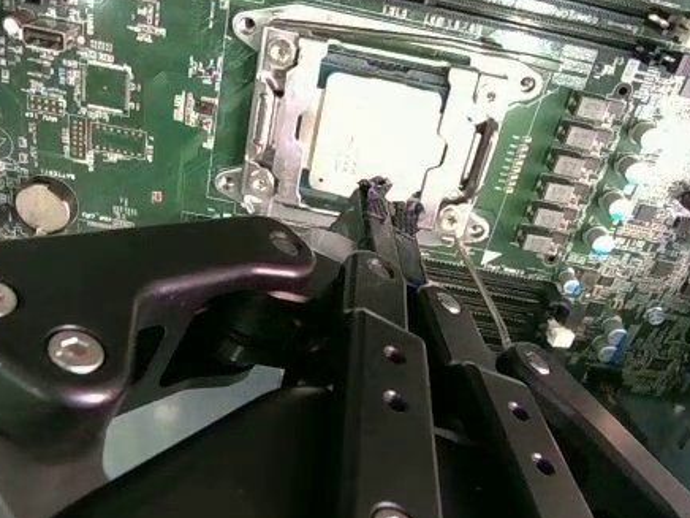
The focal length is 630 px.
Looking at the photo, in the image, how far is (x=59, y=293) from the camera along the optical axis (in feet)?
0.253

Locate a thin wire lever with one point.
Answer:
[485,293]

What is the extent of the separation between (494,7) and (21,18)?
0.148 metres

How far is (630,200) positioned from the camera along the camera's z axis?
230 millimetres

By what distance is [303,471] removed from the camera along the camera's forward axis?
77mm

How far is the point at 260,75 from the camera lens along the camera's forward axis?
0.665 feet

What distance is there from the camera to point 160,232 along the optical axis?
99 millimetres

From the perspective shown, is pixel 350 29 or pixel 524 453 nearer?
pixel 524 453

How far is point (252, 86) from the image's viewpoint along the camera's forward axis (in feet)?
0.692

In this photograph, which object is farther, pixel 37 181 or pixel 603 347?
pixel 603 347

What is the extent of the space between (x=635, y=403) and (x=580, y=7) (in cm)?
16.6

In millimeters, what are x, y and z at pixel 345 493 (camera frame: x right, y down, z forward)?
(0, 25, 67)

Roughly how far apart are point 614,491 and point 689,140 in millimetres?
160

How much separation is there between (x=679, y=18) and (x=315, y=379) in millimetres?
161

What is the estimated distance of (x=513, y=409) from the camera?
0.325 ft

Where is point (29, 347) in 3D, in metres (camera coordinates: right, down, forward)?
(-0.035, 0.010, 0.068)

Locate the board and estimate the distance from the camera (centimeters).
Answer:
(111, 89), 21.2 centimeters

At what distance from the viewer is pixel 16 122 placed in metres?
0.218

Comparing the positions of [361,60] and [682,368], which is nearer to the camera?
[361,60]
